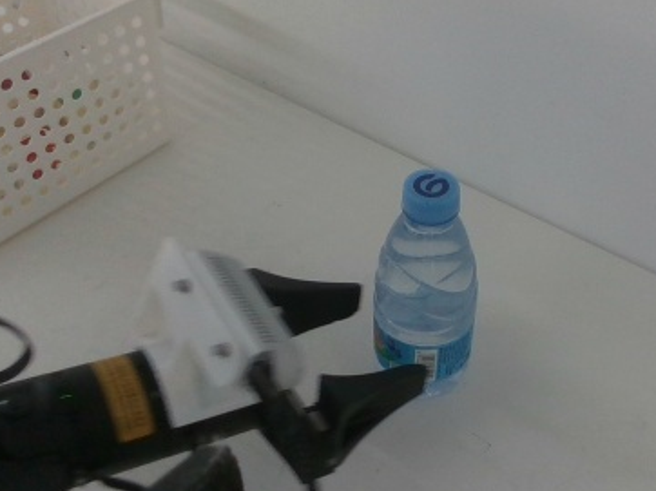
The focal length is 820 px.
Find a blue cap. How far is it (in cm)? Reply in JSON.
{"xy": [428, 187], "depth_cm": 44.2}
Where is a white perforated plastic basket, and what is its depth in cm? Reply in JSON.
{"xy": [19, 66], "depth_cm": 53.4}
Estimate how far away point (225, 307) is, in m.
0.346
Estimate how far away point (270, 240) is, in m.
0.636
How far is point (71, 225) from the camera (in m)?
0.626
